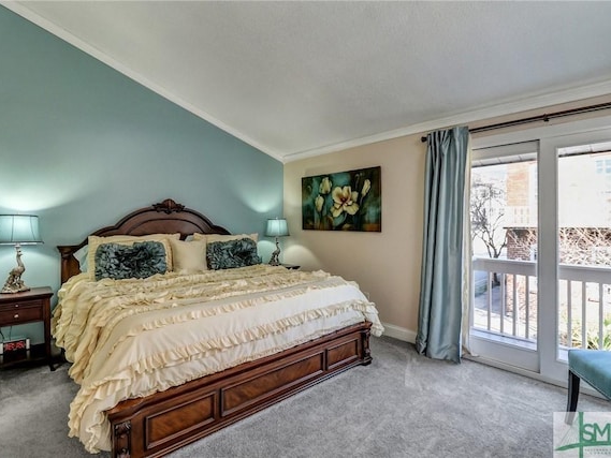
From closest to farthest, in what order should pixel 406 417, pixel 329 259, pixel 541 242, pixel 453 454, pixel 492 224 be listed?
pixel 453 454
pixel 406 417
pixel 541 242
pixel 492 224
pixel 329 259

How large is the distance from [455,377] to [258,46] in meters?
3.38

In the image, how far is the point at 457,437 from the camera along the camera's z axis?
1.97 metres

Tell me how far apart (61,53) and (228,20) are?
2.06 meters

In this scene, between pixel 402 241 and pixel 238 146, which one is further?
pixel 238 146

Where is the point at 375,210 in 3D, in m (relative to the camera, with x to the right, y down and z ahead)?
(0.85, -0.22, 3.91)

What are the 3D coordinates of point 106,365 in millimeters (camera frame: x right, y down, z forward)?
(-1049, 724, 1777)

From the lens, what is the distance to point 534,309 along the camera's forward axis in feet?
9.91

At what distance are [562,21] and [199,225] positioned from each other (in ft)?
13.4

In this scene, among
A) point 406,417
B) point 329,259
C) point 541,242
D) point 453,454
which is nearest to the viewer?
point 453,454

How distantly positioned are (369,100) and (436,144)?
2.66 ft

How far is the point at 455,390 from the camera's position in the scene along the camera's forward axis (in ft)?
8.25

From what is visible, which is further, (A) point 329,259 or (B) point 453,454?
(A) point 329,259

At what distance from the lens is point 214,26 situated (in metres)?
2.83

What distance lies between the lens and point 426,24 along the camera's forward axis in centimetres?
228

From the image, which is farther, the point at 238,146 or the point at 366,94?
the point at 238,146

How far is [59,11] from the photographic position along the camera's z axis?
127 inches

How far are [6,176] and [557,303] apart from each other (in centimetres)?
508

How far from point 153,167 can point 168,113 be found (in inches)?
29.1

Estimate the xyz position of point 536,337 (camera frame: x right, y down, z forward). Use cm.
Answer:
(210, 99, 287)

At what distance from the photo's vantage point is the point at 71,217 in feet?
11.7

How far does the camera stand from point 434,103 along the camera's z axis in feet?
10.2

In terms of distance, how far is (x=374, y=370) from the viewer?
2.89 meters
